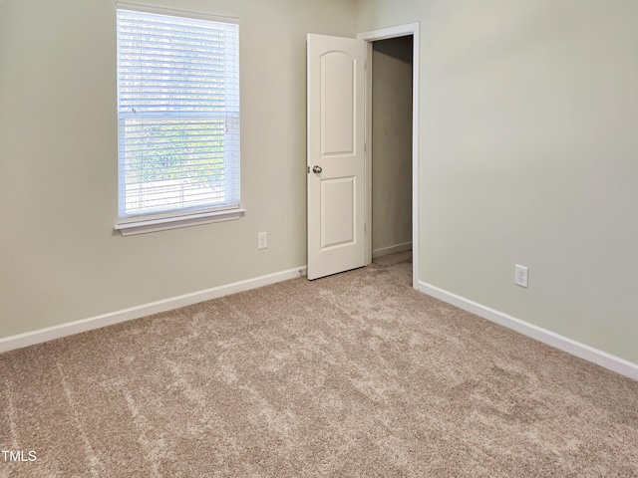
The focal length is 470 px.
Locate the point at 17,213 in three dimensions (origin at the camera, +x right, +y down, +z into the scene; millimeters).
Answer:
(-1717, -145, 2676)

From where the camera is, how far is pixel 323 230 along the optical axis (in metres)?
3.96

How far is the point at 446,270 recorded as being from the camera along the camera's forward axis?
3477mm

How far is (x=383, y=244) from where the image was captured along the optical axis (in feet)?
15.3

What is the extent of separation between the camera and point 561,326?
2.75 metres

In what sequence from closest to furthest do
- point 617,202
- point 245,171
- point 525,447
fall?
point 525,447 < point 617,202 < point 245,171

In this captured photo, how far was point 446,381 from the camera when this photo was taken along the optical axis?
240cm

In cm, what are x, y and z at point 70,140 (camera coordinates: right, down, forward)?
(-148, -58, 279)

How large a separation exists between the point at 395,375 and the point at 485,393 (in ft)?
1.48

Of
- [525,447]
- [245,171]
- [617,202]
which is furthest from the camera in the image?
[245,171]

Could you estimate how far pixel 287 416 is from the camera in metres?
2.11

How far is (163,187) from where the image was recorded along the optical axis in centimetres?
320

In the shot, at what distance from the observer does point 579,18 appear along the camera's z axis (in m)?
2.46

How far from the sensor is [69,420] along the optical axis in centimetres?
208

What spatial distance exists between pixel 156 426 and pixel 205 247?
5.29ft

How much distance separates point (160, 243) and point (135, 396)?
4.05 feet

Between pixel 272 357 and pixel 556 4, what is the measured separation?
8.20 feet

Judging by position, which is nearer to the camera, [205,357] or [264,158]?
[205,357]

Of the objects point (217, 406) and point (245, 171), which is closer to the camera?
point (217, 406)

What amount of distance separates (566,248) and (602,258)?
201mm

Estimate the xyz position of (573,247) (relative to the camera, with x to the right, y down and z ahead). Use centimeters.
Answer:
(143, 5, 264)

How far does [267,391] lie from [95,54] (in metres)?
2.21

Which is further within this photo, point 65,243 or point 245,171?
point 245,171
